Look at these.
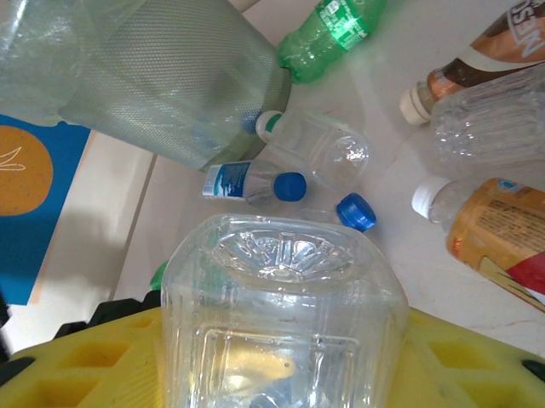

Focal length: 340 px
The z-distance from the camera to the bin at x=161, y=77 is 13.0 inches.
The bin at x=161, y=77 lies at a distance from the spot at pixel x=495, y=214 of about 12.0 inches.
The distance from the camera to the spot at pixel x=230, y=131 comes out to 16.2 inches.
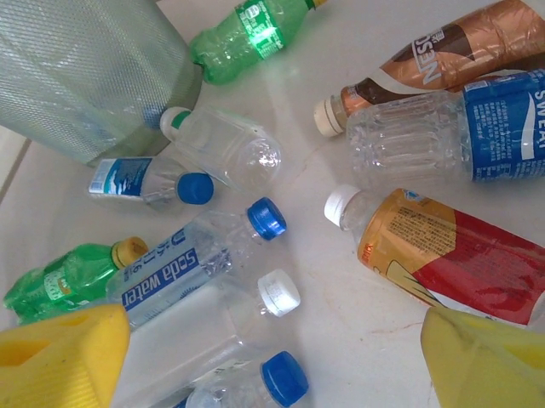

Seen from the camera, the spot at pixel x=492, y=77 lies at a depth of 8.4 inches.
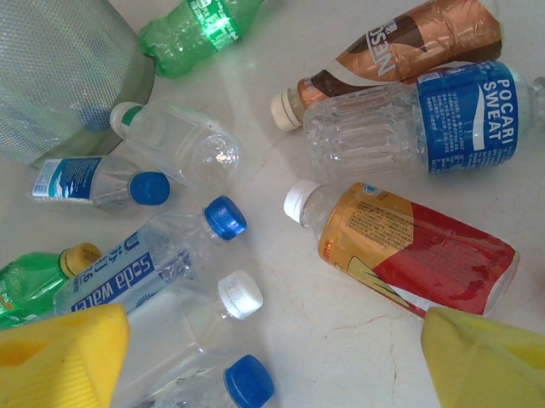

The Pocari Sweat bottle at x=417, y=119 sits 7.7 inches from the camera.
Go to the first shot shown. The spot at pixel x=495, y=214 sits 7.1 inches from the camera.
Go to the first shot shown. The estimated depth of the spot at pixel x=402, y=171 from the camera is 11.6 inches.
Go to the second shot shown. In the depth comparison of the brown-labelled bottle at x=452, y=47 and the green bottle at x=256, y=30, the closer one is the brown-labelled bottle.
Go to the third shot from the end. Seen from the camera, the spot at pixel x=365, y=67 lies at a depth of 14.4 inches.
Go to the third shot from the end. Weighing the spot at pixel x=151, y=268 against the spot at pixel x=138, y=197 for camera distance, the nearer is the spot at pixel x=151, y=268.
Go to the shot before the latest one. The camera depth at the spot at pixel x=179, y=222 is 13.9 inches.
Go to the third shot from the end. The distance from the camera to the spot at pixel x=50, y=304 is 25.2 inches.
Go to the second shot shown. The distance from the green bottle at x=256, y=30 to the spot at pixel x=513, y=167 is 10.6 inches.
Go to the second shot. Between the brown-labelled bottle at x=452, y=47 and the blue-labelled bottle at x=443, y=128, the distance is 2.5 inches.
